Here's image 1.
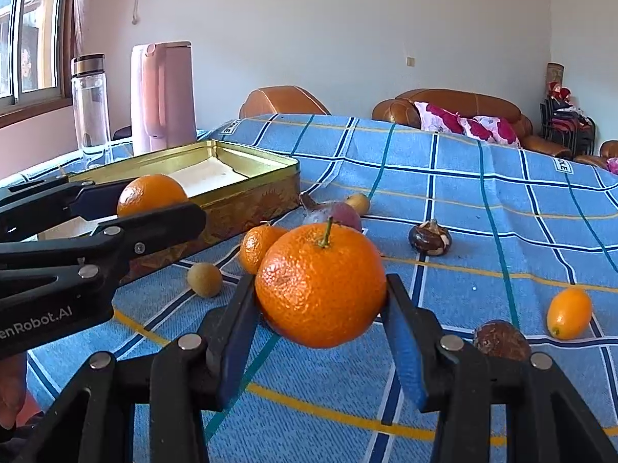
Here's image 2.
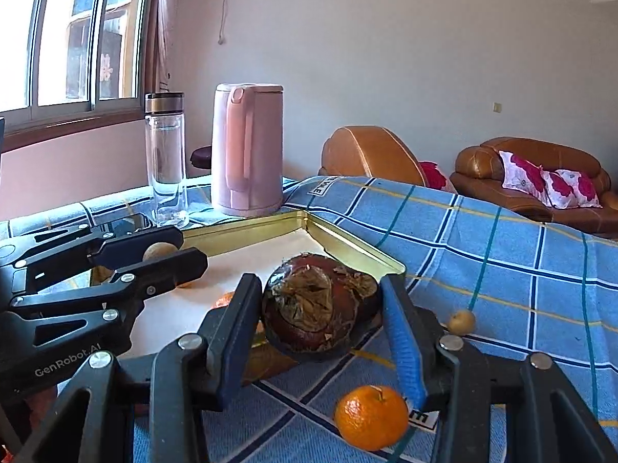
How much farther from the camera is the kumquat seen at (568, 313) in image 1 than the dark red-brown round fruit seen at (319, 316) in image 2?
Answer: 5.1 centimeters.
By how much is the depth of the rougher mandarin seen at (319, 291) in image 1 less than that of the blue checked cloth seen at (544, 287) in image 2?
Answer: 22.8 centimeters.
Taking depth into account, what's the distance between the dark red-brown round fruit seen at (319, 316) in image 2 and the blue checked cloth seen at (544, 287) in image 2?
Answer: 37.5 centimeters.
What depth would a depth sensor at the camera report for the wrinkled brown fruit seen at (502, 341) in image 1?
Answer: 13.9 centimeters.
